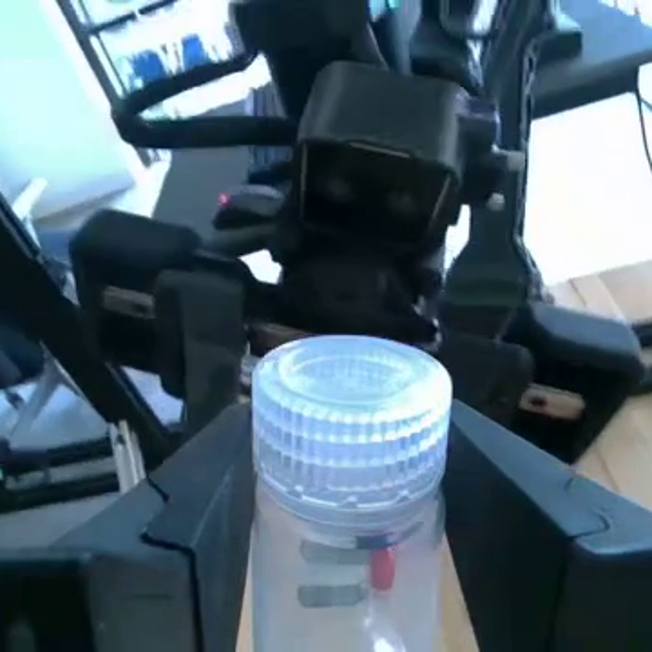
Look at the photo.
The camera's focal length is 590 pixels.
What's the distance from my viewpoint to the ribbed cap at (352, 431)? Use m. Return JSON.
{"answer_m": 0.079}

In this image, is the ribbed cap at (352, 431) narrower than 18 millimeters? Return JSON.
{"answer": false}

